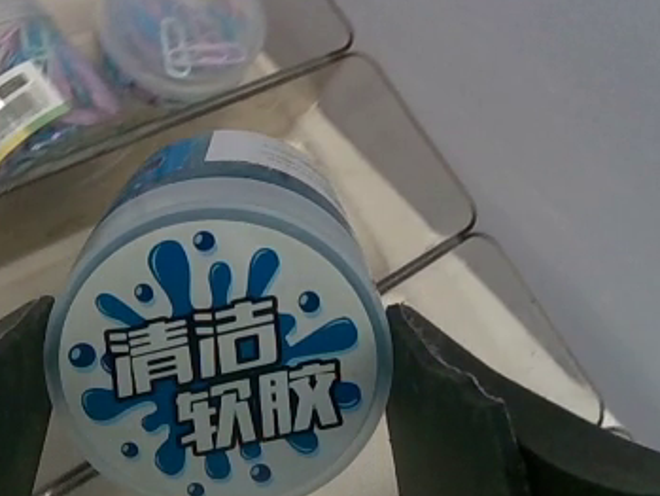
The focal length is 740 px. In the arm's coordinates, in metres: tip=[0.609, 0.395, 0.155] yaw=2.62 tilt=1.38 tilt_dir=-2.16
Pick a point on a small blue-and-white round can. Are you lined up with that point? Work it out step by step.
Small blue-and-white round can: pixel (220, 337)
Going straight down, the gripper lands at: (220, 322)
Offset right in the image ≈ -0.006 m
Offset up in the image ≈ -0.010 m
Image right, in the arm's axes = (cos(yaw), sin(yaw)) = (cos(2.62), sin(2.62)) = (-0.867, 0.498)
Image up, in the arm's axes = (-sin(yaw), cos(yaw)) = (-0.498, -0.867)
Move = offset right × image right + offset up × image up = -0.006 × (-0.867, 0.498) + (-0.010) × (-0.498, -0.867) = (0.010, 0.006) m
Target = tip + move = (0.609, 0.395) + (0.010, 0.006) = (0.619, 0.401) m
Distance to move = √(0.010² + 0.006²) = 0.012 m
Lined up (within 0.02 m)? 0.012 < 0.02, so yes
